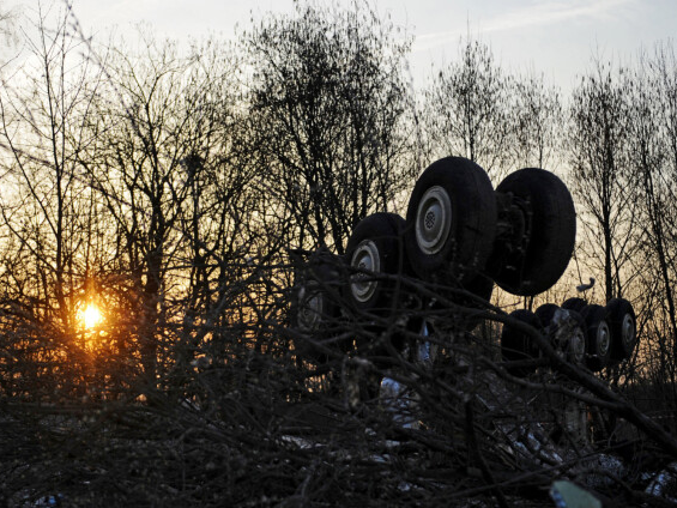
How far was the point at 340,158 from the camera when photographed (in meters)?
21.9

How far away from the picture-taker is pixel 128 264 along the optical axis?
5.26 metres

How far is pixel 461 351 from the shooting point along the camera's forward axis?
3.23 m

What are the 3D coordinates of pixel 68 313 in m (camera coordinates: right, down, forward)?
(-1.60, 0.35, 4.80)

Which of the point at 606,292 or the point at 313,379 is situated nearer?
the point at 313,379

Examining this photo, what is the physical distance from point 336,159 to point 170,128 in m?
4.45

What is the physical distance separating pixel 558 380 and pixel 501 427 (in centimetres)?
60

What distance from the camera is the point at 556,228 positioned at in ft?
20.4

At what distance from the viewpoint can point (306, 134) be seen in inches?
859

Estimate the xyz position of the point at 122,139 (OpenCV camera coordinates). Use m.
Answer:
(-5.15, -2.73, 19.34)

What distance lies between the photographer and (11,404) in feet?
11.8

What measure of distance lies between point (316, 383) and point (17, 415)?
56.4 inches

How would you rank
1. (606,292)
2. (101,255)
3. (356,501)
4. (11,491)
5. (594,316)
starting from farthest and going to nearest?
(606,292), (101,255), (594,316), (11,491), (356,501)

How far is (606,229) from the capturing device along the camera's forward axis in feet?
68.3

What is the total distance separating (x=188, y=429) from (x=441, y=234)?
361 cm

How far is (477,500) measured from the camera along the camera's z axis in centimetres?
370

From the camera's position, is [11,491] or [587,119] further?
[587,119]

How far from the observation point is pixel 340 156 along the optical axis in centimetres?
2186

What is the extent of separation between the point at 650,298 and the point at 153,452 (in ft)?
43.8

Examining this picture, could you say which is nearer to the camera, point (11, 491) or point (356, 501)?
point (356, 501)

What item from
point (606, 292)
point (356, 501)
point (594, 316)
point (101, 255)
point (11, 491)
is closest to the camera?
point (356, 501)

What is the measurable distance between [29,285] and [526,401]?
6.60 m

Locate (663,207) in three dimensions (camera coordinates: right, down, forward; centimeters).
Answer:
(739, -105, 1867)
